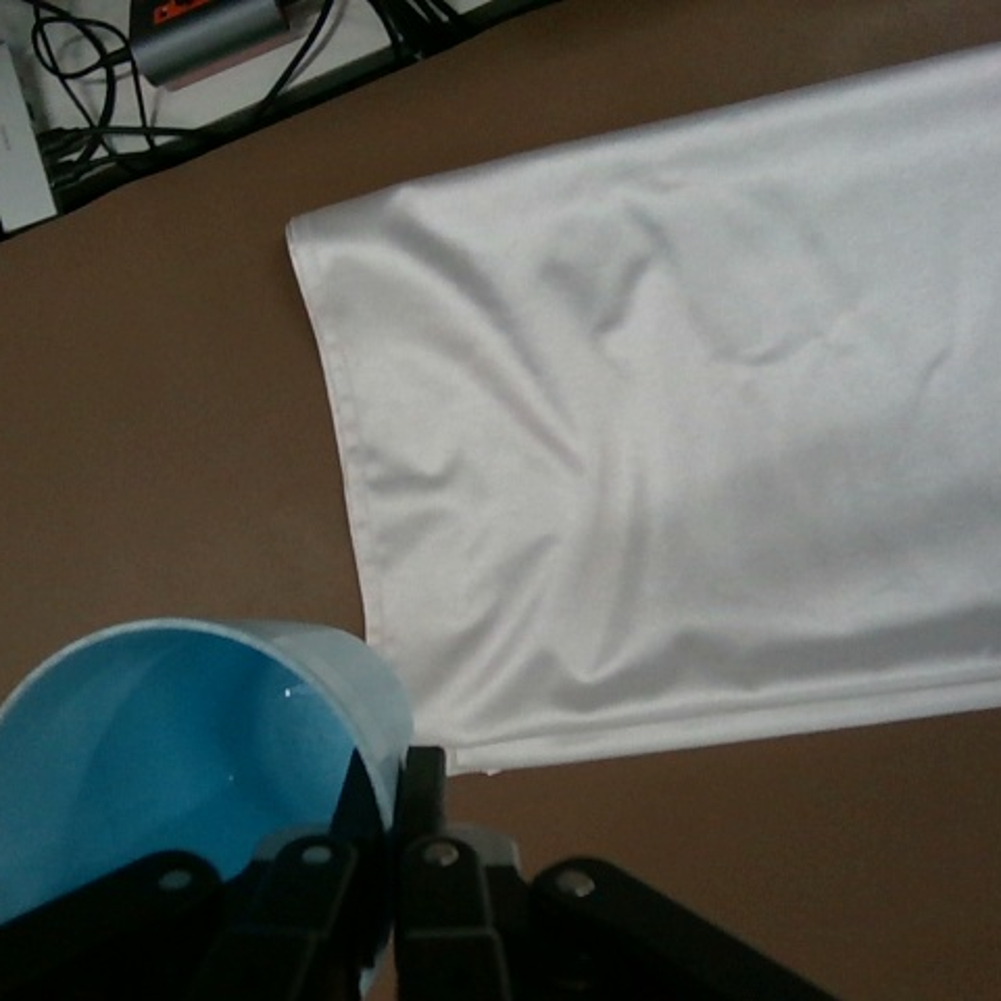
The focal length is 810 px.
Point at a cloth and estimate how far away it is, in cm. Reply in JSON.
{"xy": [722, 401], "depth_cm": 45.5}
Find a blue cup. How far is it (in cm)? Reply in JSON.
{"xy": [188, 735], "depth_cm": 20.4}
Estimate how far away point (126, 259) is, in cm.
50.8
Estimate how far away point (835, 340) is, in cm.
44.7
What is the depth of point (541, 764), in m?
0.470
